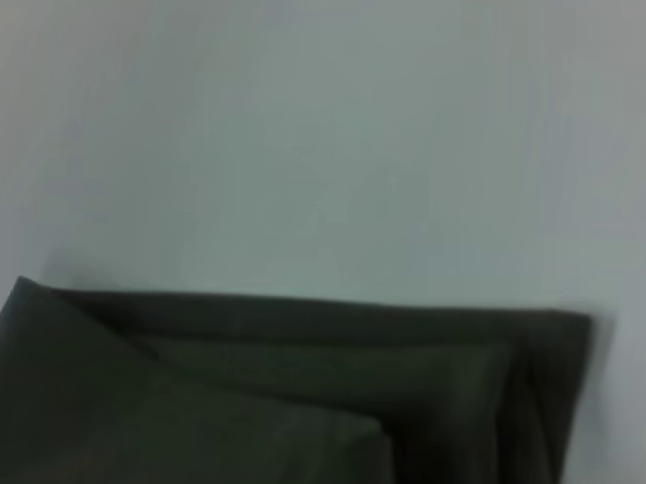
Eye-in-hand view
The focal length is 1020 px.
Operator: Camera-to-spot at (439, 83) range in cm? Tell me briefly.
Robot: Its depth is about 38.4 cm.
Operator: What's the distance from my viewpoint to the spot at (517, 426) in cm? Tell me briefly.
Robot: Its depth is about 31.3 cm.
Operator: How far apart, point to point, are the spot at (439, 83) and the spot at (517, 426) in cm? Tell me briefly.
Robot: roughly 13.6 cm
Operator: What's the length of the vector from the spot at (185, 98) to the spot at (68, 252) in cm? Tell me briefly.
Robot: About 8.8 cm apart.
